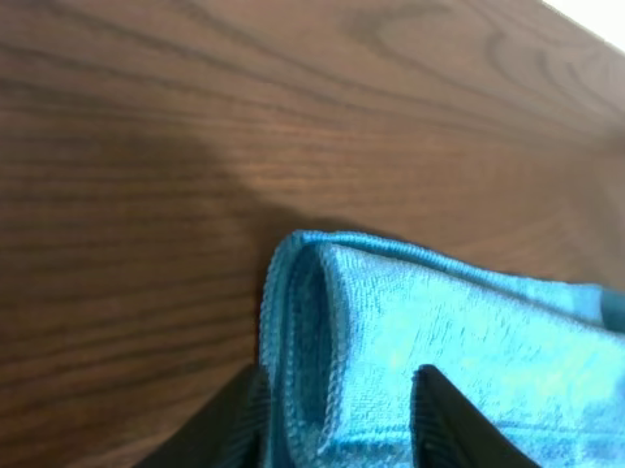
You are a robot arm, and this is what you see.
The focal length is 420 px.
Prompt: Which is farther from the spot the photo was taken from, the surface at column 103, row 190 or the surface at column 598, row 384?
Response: The surface at column 598, row 384

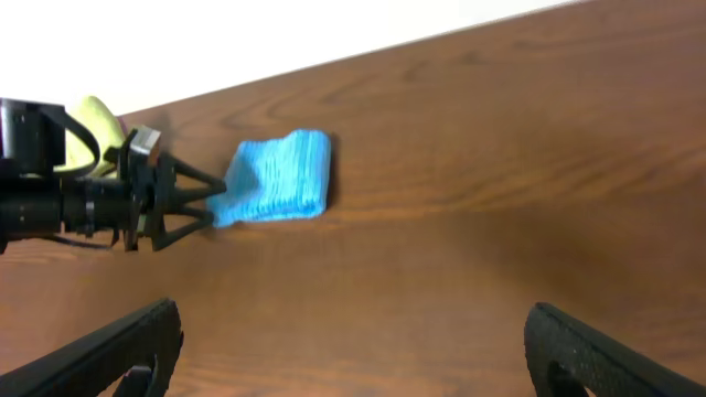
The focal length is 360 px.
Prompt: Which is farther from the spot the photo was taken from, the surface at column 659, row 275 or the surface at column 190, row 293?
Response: The surface at column 190, row 293

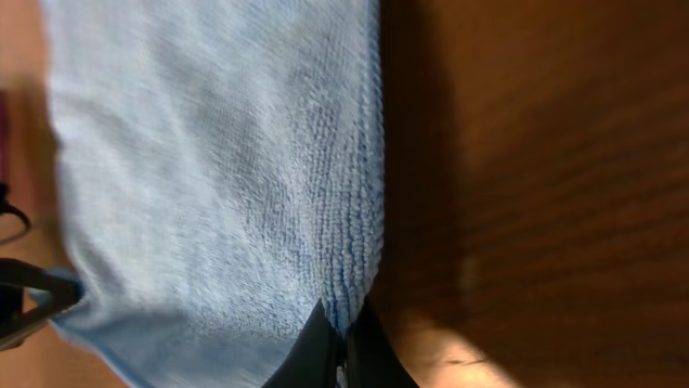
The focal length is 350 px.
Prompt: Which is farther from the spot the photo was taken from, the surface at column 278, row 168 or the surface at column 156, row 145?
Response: The surface at column 156, row 145

